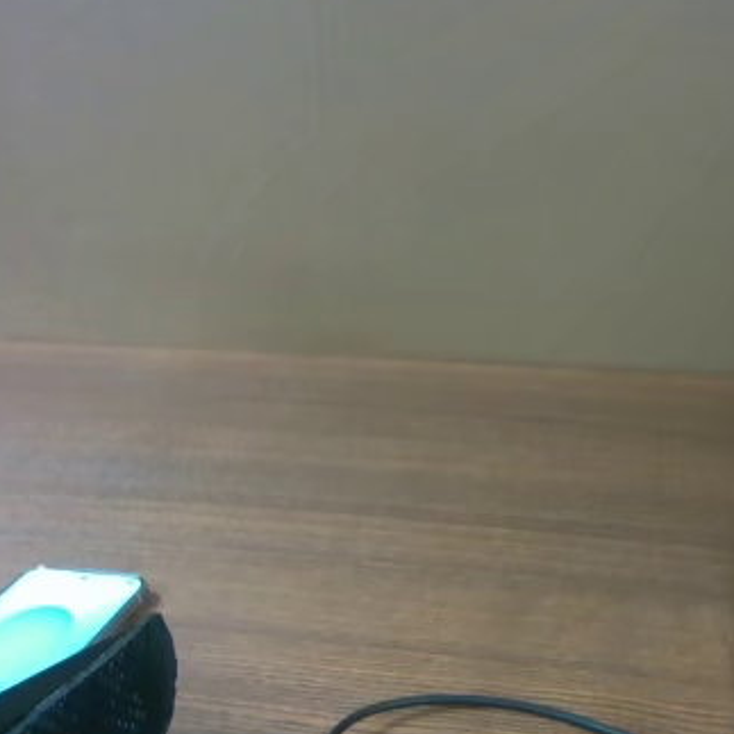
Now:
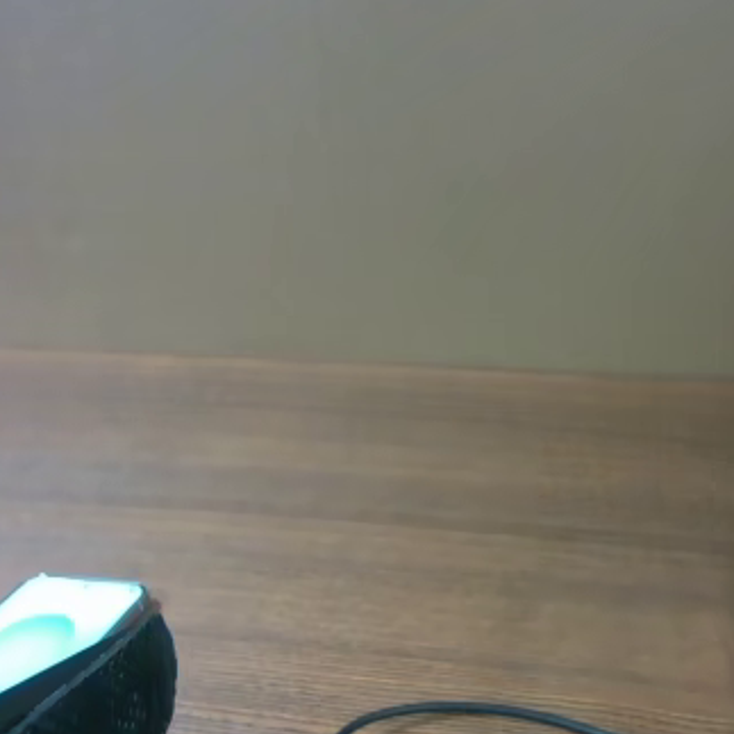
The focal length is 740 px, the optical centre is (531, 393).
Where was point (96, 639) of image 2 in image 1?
[95, 635]
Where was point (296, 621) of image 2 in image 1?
[295, 614]
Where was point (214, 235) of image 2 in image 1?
[213, 227]
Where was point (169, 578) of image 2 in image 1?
[168, 570]
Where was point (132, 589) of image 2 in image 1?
[131, 581]
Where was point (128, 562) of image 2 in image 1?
[127, 554]
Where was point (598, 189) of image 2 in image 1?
[599, 182]
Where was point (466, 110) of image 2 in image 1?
[467, 102]
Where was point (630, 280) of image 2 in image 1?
[631, 274]
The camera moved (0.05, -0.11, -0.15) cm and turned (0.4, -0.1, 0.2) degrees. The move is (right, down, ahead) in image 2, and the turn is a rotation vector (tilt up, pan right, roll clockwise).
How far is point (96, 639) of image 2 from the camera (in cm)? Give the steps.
In image 1: (95, 635)
Lens distortion: small
Corrected for the turn = (95, 635) rotated by (-0.4, 0.1, -0.2) degrees = (97, 642)
Disparity in y = 642 - 639 = 3 px, too small to triangulate
Estimated depth ≈ 33.7 cm
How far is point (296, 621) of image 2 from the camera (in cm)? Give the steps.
In image 1: (295, 614)
Lens distortion: small
Corrected for the turn = (295, 614) rotated by (-0.4, 0.1, -0.2) degrees = (297, 620)
Disparity in x = 297 - 296 = 1 px, too small to triangulate
Estimated depth ≈ 36.3 cm
